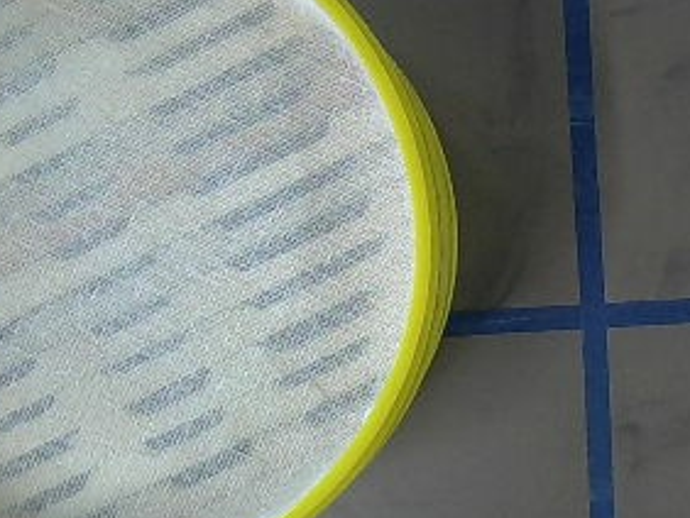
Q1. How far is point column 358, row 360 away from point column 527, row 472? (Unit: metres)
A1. 0.118 m or so.

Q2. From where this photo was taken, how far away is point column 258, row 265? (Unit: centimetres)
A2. Depth: 37.5 cm.

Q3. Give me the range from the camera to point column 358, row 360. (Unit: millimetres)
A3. 371 mm.

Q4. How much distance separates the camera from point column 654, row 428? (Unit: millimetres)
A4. Roughly 441 mm.

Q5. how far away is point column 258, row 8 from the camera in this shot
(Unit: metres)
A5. Approximately 0.371 m.

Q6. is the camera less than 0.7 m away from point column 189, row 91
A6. Yes

